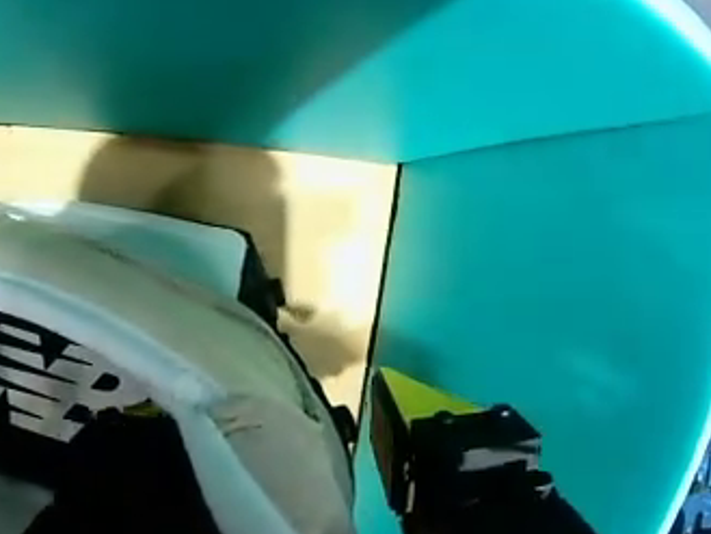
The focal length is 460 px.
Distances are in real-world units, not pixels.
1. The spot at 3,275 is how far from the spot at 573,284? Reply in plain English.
Straight-line distance, the spot at 573,284 to the spot at 3,275: 11.4 centimetres.
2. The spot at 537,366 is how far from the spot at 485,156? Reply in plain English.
Straight-line distance, the spot at 485,156 to the spot at 537,366: 6.1 centimetres.
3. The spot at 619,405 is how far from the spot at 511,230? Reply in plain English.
Straight-line distance, the spot at 511,230 to the spot at 619,405: 5.5 centimetres.
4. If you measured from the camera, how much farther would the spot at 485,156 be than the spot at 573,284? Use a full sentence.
With the spot at 573,284 set to zero depth, the spot at 485,156 sits at 3.0 centimetres.
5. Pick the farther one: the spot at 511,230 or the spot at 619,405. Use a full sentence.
Measured from the camera, the farther of the spot at 511,230 and the spot at 619,405 is the spot at 511,230.
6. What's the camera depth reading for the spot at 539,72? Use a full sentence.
In this image, the depth of the spot at 539,72 is roughly 6.4 centimetres.
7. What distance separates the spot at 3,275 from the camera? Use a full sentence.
The camera sees the spot at 3,275 at a depth of 5.8 centimetres.
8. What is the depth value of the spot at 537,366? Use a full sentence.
The spot at 537,366 has a depth from the camera of 10.7 centimetres.
